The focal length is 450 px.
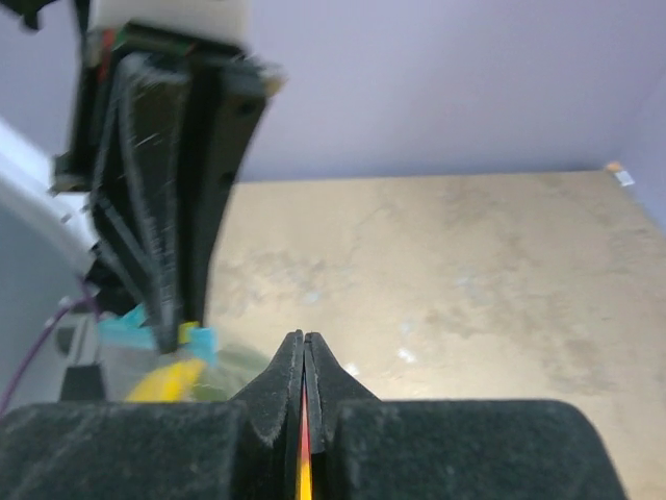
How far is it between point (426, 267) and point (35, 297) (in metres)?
0.500

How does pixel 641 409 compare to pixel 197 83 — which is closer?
pixel 197 83

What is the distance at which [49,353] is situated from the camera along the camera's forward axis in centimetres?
48.0

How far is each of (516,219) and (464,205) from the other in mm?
80

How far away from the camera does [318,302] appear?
57.0 cm

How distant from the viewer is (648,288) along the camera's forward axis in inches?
25.09

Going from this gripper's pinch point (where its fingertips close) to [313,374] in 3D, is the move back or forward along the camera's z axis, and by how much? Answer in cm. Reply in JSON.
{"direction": "back", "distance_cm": 4.9}

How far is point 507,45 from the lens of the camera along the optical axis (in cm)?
65.1

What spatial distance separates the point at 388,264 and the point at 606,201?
40.5 cm

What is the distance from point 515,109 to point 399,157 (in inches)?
7.67

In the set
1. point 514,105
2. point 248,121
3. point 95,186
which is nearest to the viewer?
point 248,121

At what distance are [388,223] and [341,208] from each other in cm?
7.4

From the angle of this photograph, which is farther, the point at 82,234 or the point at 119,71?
the point at 82,234

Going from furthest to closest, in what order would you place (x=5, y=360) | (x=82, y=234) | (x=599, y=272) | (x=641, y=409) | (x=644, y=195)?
(x=644, y=195), (x=599, y=272), (x=641, y=409), (x=5, y=360), (x=82, y=234)

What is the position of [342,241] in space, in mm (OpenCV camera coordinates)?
(13, -13, 646)

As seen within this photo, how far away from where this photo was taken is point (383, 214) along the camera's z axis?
27.18 inches

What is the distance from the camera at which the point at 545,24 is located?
636mm

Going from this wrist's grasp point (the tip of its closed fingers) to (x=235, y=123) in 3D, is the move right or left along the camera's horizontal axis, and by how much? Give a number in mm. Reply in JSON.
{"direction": "left", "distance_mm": 30}

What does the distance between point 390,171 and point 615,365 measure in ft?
1.408

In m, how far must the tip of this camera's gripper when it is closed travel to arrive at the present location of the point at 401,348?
0.409

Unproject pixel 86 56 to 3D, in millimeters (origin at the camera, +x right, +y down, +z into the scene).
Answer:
(-91, -71, 162)

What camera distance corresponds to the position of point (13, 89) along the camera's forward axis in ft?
1.899

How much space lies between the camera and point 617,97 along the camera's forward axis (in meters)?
0.745

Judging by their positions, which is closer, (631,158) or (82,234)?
(82,234)

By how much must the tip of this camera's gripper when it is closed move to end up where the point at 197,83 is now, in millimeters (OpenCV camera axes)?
(-43, -93, 26)

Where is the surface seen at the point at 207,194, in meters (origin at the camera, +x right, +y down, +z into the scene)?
(-0.054, -0.024, 0.191)

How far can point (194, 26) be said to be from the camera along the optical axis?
0.168 metres
